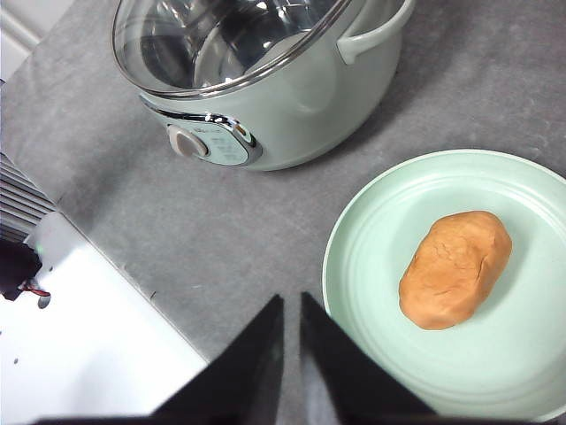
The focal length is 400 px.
<question>Which of these is closer to the viewer: the point at x=88, y=108 or the point at x=184, y=92?</question>
<answer>The point at x=184, y=92 is nearer.</answer>
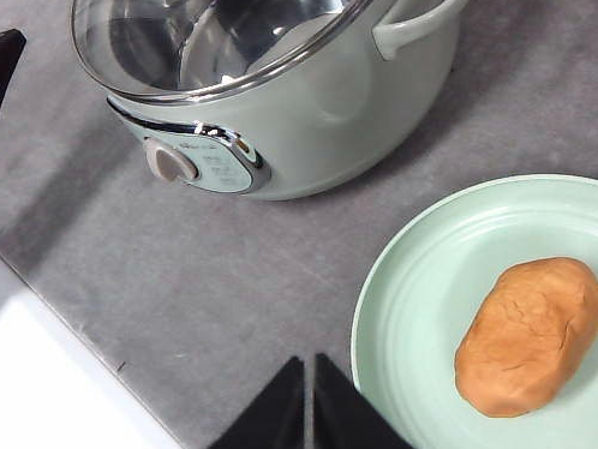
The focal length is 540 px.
<question>Which of these is closer to the viewer: the point at x=108, y=219 or the point at x=69, y=445?</question>
<answer>The point at x=69, y=445 is nearer.</answer>
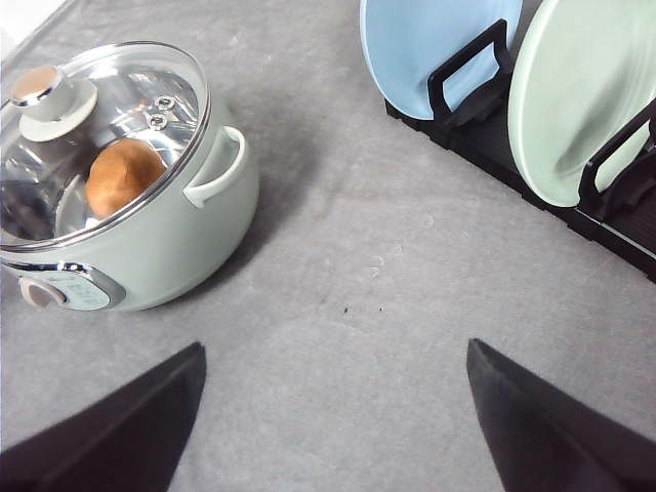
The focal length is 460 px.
<question>Which of these is closer to the viewer: the point at x=246, y=142 or the point at x=87, y=424?</question>
<answer>The point at x=87, y=424 is nearer.</answer>
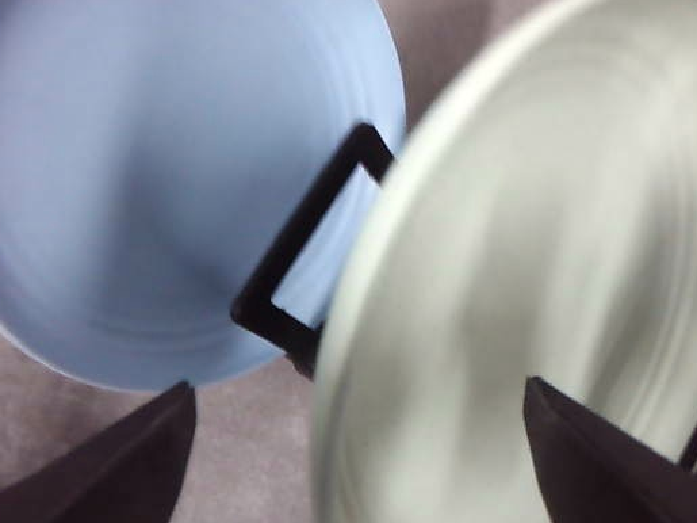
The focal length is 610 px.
<question>Which of these is closer to the viewer: the point at x=604, y=488 or the point at x=61, y=170?</question>
<answer>The point at x=604, y=488 is nearer.</answer>
